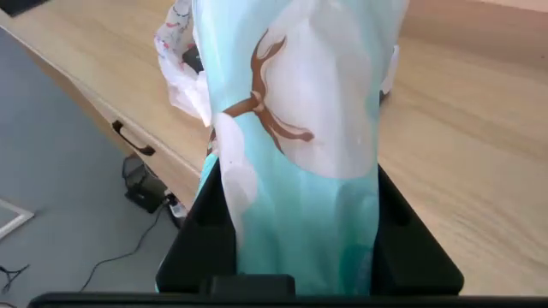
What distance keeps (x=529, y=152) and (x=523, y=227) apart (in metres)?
0.091

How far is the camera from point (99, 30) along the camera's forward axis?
2.143 feet

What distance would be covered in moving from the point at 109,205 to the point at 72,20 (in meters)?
1.033

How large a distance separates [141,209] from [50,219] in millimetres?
506

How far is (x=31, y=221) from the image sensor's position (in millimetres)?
1469

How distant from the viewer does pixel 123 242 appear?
52.61 inches

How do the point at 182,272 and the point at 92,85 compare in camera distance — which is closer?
the point at 182,272

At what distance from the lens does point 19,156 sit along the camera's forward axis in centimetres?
175.2

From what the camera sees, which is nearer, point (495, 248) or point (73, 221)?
point (495, 248)

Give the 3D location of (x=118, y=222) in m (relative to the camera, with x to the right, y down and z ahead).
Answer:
(-0.763, 0.346, 1.405)

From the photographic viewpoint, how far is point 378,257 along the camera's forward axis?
7.6 cm

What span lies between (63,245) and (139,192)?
0.422 m

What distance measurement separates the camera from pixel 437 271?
0.068m

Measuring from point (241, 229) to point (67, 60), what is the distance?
701 mm

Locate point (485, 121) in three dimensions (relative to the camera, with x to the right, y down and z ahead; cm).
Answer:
(26.0, -3.8, 33.3)

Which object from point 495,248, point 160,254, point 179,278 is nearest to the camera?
point 179,278

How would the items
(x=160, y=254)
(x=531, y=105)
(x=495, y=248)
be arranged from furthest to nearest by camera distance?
(x=160, y=254)
(x=531, y=105)
(x=495, y=248)

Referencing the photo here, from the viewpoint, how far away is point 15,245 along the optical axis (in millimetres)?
1396

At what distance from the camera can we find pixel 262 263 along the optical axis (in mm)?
79

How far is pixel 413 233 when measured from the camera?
0.257ft

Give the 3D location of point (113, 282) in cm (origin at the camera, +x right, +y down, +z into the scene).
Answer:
(-69.4, 57.5, 123.5)

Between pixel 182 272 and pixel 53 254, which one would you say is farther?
pixel 53 254

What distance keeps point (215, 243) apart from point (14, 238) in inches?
74.75
